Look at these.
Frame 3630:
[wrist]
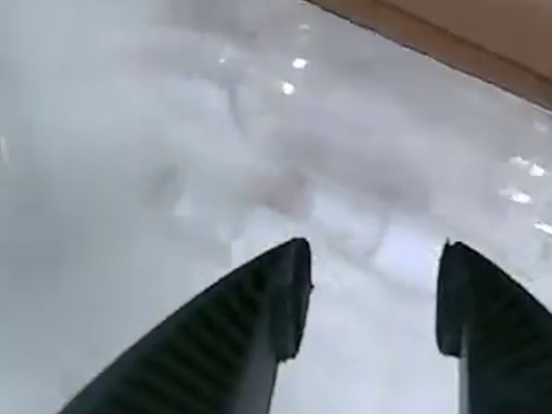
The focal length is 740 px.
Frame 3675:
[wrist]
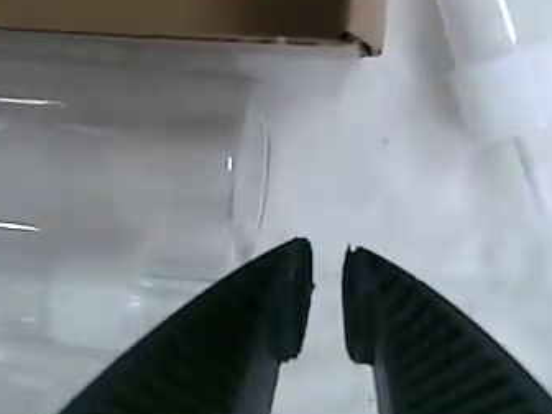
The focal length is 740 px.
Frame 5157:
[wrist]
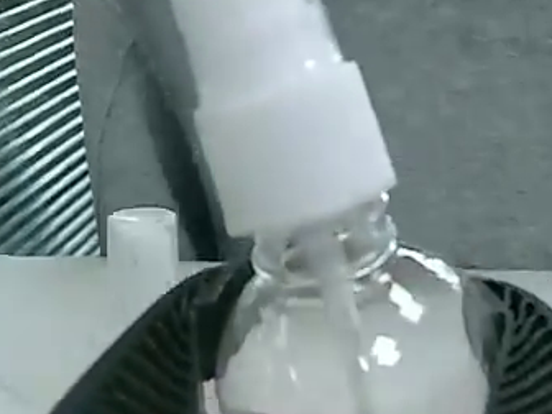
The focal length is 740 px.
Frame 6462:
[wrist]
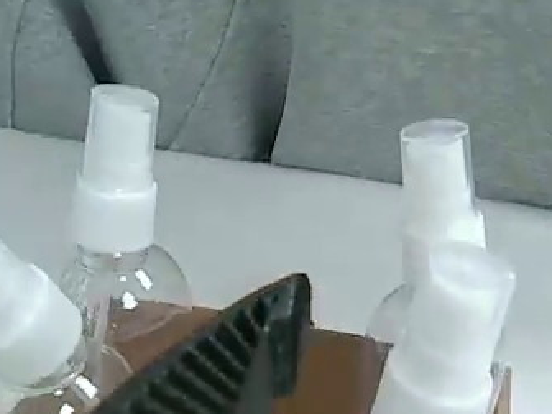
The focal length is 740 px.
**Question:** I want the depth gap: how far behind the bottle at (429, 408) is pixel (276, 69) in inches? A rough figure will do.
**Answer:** 12

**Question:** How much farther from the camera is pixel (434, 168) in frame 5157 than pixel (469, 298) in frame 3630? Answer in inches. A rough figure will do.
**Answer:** 11

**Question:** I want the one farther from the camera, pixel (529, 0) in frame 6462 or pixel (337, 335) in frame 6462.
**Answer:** pixel (529, 0) in frame 6462

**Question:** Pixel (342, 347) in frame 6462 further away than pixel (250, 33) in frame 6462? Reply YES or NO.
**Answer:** NO

